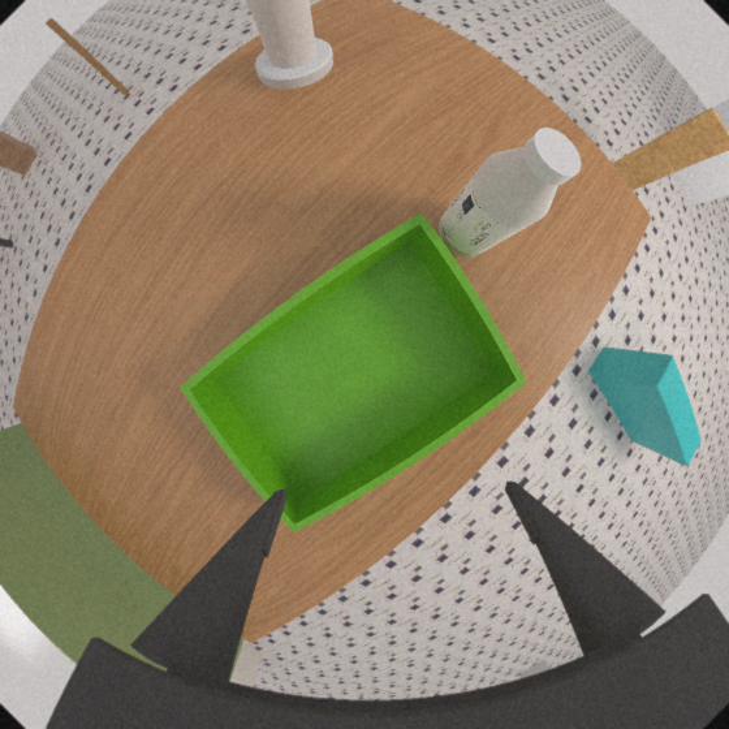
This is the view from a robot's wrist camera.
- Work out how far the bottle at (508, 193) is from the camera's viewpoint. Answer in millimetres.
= 146
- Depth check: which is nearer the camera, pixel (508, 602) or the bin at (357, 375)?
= bin at (357, 375)
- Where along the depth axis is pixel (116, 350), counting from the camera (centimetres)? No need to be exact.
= 27
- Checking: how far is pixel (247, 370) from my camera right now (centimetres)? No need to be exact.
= 28
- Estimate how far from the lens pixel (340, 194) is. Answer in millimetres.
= 261
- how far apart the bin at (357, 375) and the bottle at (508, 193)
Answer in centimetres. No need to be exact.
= 19
